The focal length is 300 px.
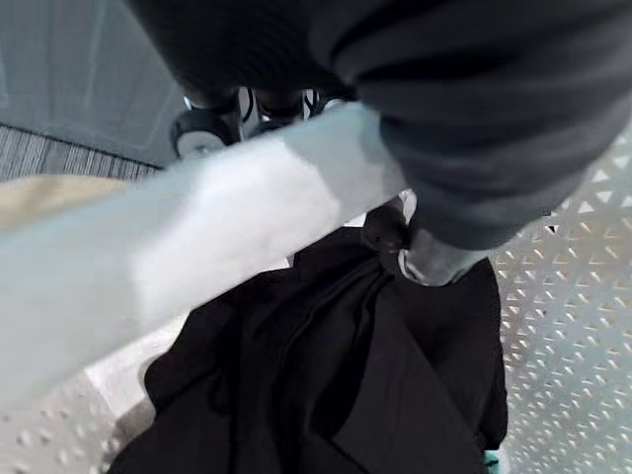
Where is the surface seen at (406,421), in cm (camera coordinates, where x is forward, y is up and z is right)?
(12.2, -7.3, 3.4)

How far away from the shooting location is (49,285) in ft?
0.209

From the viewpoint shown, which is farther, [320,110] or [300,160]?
[320,110]

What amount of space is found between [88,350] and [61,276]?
0.019 m

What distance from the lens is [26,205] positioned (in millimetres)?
153

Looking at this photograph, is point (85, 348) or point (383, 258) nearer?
point (85, 348)

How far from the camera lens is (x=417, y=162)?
6.0cm

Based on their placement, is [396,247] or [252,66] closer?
[252,66]

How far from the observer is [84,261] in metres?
0.066

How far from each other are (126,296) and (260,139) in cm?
4.9

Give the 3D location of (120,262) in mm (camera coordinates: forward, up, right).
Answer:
(69, -4, -47)

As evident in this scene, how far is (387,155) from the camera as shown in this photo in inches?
2.96

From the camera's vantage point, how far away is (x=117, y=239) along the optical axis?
2.66 inches

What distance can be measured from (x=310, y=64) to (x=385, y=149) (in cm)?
2.5

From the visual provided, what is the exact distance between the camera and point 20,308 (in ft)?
0.202

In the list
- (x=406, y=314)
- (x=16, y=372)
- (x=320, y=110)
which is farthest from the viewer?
(x=406, y=314)

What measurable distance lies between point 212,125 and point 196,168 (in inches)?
1.23

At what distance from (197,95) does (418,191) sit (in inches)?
2.52

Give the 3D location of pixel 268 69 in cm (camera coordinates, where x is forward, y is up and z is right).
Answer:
(6.6, 3.9, -1.2)

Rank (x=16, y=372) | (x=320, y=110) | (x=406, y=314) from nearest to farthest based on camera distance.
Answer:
(x=16, y=372)
(x=320, y=110)
(x=406, y=314)

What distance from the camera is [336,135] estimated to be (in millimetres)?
68

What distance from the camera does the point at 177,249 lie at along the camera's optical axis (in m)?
0.072

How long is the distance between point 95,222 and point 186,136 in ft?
0.128
